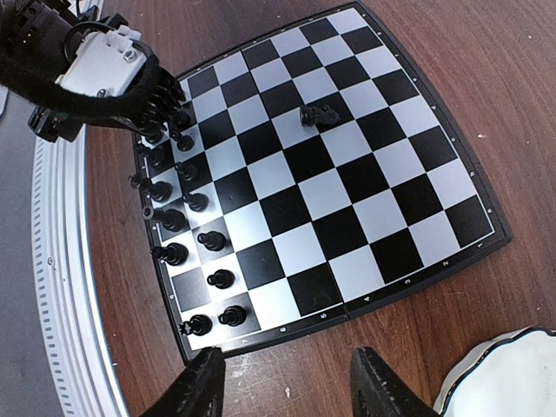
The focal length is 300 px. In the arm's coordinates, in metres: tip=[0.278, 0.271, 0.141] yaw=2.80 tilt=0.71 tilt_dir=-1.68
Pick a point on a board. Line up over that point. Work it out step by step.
Board: pixel (346, 216)
Where the gripper would land: (318, 323)
Error right in the picture ≈ 0.024 m
Error up in the picture ≈ 0.076 m
Picture right, in the arm's axes = (cos(yaw), sin(yaw)) = (cos(2.80), sin(2.80)) = (-0.942, 0.335)
Picture up, in the arm's axes = (-sin(yaw), cos(yaw)) = (-0.335, -0.942)
Move = error right · picture right + error up · picture up = 0.024 · (-0.942, 0.335) + 0.076 · (-0.335, -0.942) = (-0.048, -0.064) m
Target = tip + move = (0.278, 0.271) + (-0.048, -0.064) = (0.230, 0.207) m
Distance to move = √((-0.048)² + (-0.064)²) = 0.080 m
Lined up already (within 0.02 m)? 0.080 ≥ 0.02, so no
